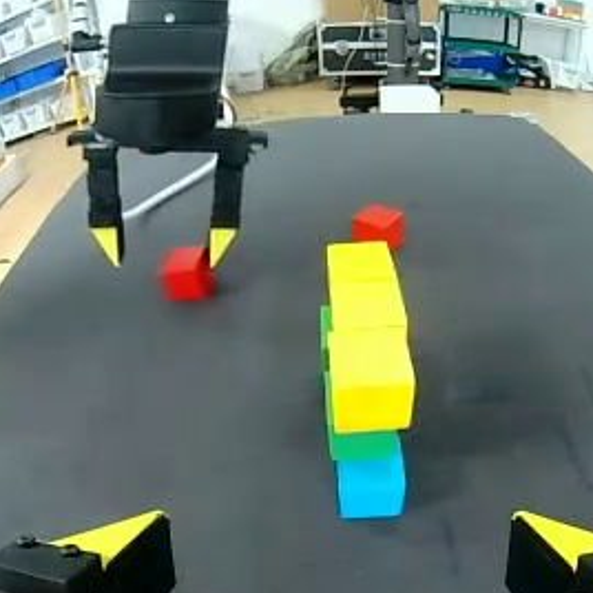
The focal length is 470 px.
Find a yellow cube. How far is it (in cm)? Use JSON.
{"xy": [370, 361], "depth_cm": 17.5}
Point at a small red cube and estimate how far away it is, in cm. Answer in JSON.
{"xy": [375, 226], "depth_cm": 35.6}
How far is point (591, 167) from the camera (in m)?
2.297
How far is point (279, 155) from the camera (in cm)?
52.2
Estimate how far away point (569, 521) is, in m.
0.212
